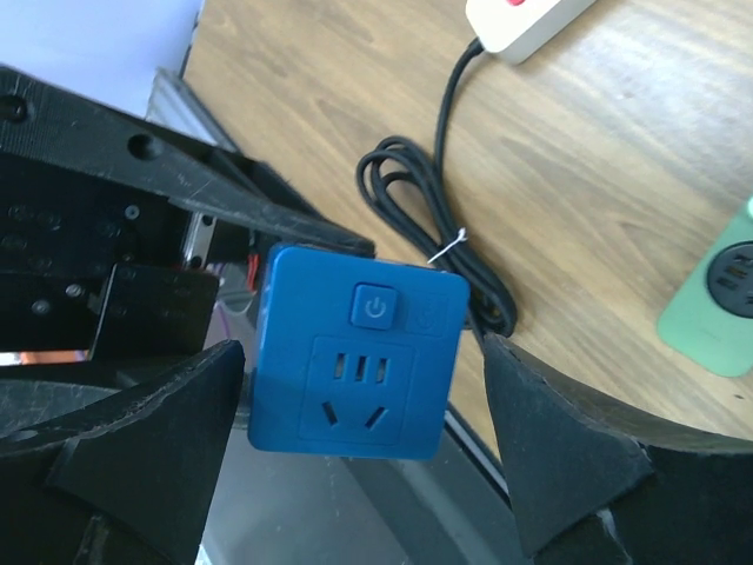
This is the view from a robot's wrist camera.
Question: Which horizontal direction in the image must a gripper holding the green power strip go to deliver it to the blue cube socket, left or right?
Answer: left

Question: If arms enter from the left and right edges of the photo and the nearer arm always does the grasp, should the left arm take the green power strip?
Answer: no

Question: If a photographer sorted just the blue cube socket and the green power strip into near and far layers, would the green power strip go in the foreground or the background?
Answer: the background

